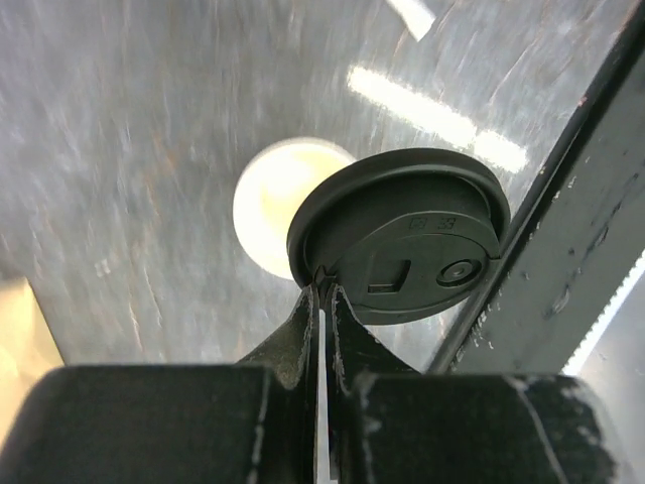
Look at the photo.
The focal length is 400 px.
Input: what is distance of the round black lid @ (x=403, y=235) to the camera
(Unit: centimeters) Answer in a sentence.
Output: The camera is separated from the round black lid @ (x=403, y=235) by 13.2 cm.
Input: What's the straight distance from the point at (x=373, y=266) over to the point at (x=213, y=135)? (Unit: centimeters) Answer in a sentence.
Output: A straight line from the point at (x=373, y=266) to the point at (x=213, y=135) would be 23.0 cm long.
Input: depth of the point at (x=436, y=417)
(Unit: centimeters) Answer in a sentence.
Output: The point at (x=436, y=417) sits 3.2 cm from the camera.
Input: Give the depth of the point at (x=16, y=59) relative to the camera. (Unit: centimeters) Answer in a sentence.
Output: Along the camera's viewing axis, the point at (x=16, y=59) is 29.3 cm out.
